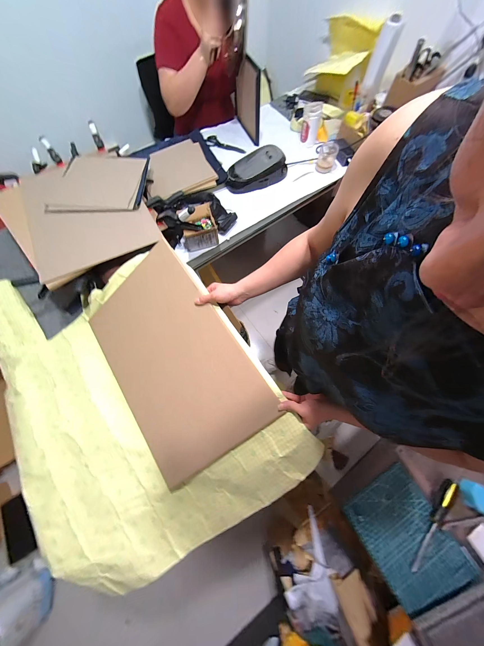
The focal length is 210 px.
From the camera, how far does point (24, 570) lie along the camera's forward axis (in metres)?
1.107

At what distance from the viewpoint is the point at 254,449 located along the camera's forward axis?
0.520m

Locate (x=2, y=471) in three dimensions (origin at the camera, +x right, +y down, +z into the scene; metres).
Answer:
(-1.411, 0.873, 1.261)

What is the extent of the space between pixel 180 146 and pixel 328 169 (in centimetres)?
73.2

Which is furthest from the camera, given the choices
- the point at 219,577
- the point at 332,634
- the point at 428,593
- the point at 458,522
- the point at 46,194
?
the point at 219,577

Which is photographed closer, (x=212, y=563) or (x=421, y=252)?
(x=421, y=252)

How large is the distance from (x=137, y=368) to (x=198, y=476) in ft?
1.163

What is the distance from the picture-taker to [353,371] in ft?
0.933

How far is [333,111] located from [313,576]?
80.81 inches

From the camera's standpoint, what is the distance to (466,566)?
1.798 ft

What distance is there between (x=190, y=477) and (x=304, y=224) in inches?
73.17

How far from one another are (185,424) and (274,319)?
1090mm

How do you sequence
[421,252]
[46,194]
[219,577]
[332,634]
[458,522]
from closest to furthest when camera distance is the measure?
[421,252] → [458,522] → [332,634] → [46,194] → [219,577]

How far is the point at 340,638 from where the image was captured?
65.5cm

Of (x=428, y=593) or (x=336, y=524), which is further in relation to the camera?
(x=336, y=524)

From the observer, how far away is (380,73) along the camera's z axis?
959 mm

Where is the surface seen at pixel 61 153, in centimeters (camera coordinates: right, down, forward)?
(-138.8, -130.8, 164.9)

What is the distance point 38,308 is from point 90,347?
30.6 centimetres

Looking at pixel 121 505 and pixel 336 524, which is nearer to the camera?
pixel 121 505

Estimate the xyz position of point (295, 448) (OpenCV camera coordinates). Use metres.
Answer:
(0.121, 0.284, 0.483)

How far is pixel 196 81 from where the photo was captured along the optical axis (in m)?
1.010

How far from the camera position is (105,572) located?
0.563 meters

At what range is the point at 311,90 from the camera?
126.2 centimetres
